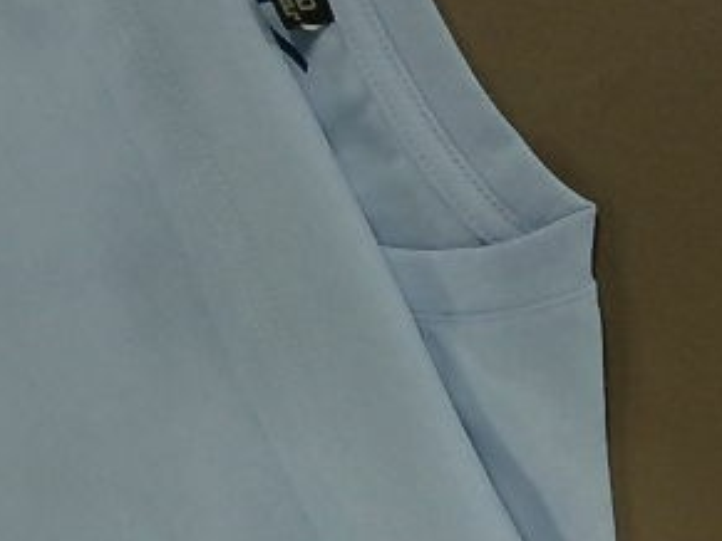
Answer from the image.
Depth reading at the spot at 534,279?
11 in

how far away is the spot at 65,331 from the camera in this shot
13 in

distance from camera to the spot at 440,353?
11 in

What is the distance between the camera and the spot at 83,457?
13 in

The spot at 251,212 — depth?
12 in

